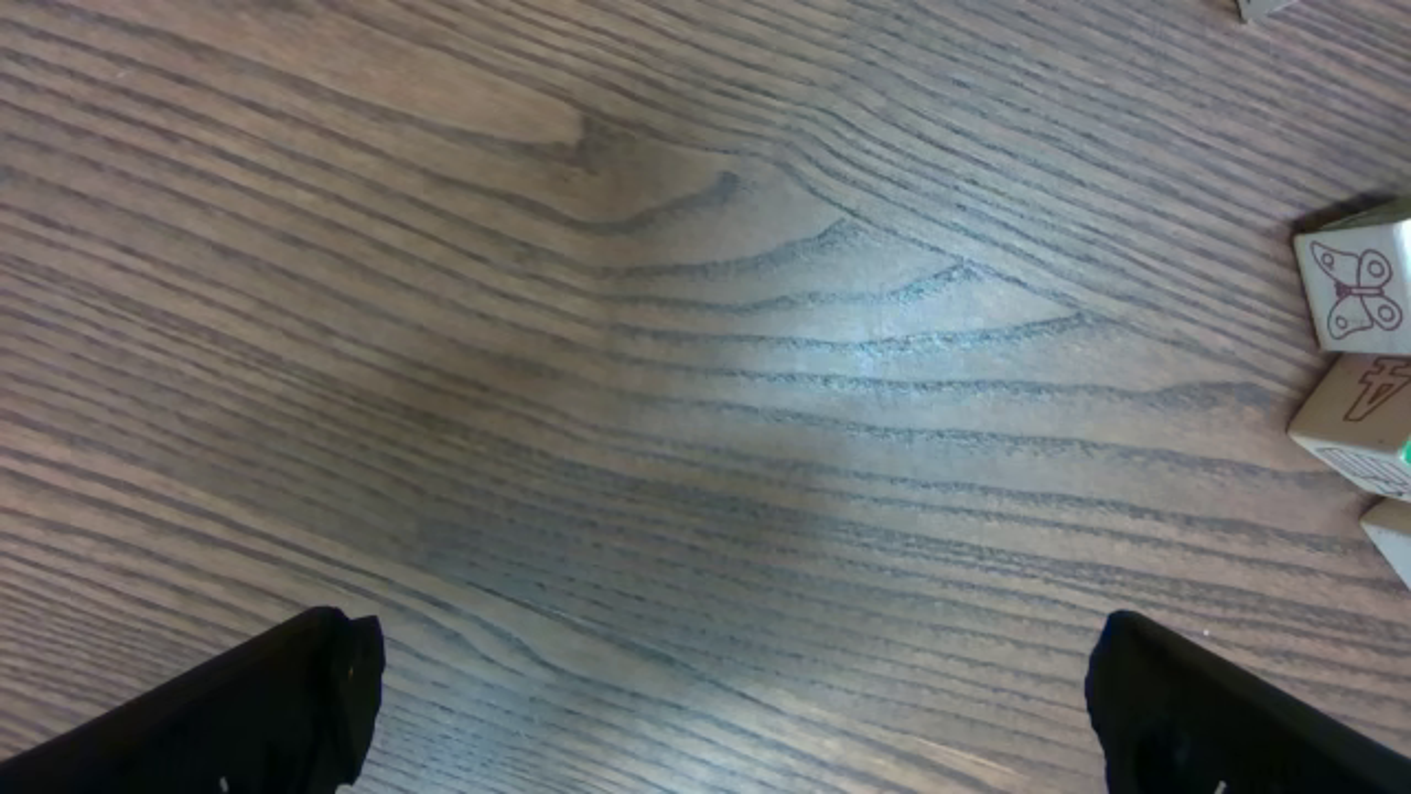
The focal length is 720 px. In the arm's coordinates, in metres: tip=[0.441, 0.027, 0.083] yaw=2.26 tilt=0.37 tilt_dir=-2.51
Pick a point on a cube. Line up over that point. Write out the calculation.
Cube: at (1354, 254)
Spot straight below the gripper: (696, 501)
Offset right in the image ≈ 0.150 m
Offset up in the image ≈ 0.061 m
Image right, in the arm's axes = (cos(yaw), sin(yaw)) = (cos(2.26), sin(2.26)) = (-0.636, 0.772)
Image up, in the arm's axes = (-sin(yaw), cos(yaw)) = (-0.772, -0.636)
Move = offset right × image right + offset up × image up = 0.150 × (-0.636, 0.772) + 0.061 × (-0.772, -0.636) = (-0.142, 0.077) m
New position = tip + move = (0.441, 0.027) + (-0.142, 0.077) = (0.299, 0.104) m
Length of the move = √((-0.142)² + 0.077²) = 0.162 m
Lined up already (within 0.02 m)? 0.162 ≥ 0.02, so no
